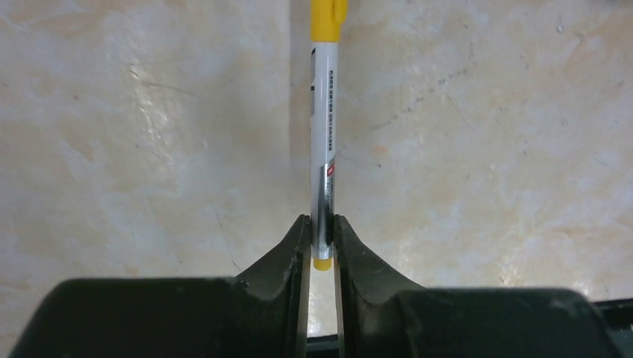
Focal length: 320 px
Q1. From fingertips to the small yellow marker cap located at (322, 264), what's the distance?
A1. It measures 2.0 centimeters.

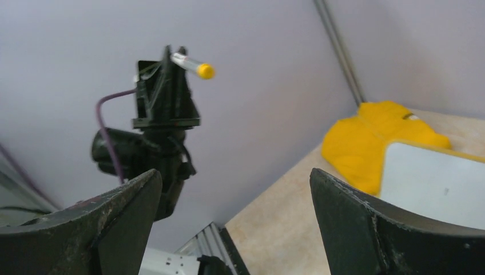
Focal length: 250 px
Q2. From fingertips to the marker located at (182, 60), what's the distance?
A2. It measures 13.9 centimeters.

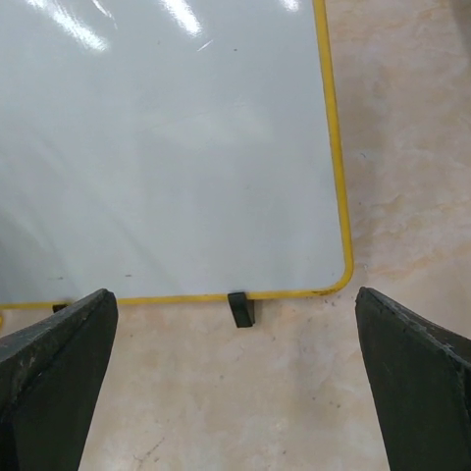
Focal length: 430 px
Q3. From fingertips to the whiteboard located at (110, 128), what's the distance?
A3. It measures 18.1 centimeters.

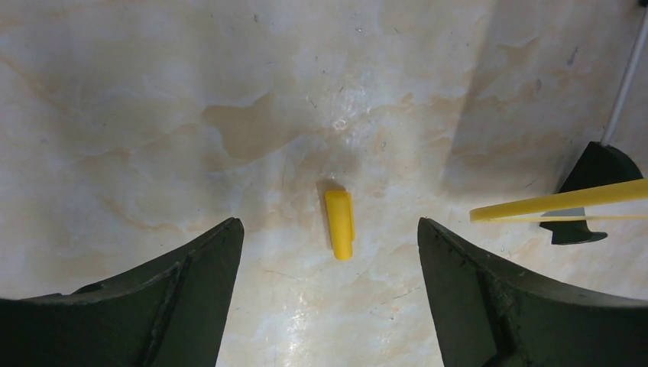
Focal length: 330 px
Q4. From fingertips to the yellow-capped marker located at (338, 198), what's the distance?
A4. It measures 2.3 centimeters.

